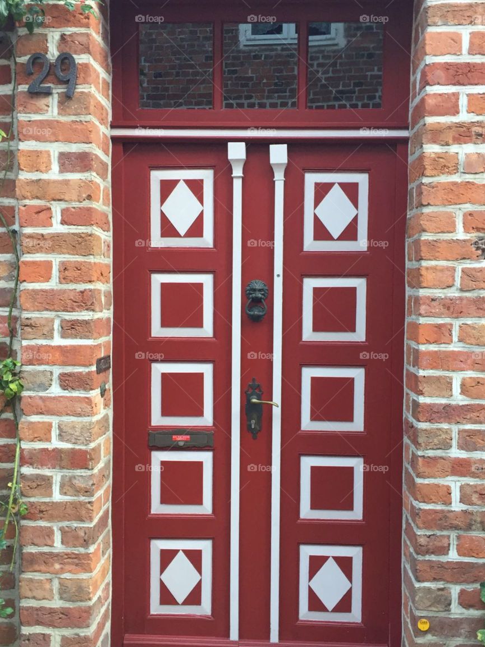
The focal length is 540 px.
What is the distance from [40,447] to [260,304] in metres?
1.13

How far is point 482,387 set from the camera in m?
2.10

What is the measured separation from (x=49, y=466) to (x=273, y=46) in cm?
210

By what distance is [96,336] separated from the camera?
225 centimetres

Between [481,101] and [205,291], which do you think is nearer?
[481,101]

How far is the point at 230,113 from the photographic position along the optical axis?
8.00 ft

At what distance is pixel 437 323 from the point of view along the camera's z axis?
2.10 metres

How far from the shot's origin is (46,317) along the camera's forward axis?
2202 millimetres

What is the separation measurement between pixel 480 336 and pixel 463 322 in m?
0.08

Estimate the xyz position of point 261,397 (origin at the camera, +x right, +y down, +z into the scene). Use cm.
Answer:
(9, 35, 252)

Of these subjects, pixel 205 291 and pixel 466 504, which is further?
pixel 205 291

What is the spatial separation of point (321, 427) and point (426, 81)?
1.54m

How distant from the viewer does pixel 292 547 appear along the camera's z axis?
8.34 feet

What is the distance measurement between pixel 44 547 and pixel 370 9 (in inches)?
107

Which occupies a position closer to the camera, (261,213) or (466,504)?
(466,504)

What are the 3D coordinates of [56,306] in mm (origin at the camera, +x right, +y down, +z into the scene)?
(-757, -68, 2198)

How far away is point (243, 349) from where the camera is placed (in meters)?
2.52

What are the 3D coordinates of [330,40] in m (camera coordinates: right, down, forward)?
(0.40, -1.29, 2.44)

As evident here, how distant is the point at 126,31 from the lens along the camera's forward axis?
2451 millimetres

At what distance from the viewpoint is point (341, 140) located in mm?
2416

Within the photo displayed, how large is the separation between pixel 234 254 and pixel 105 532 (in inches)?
55.3
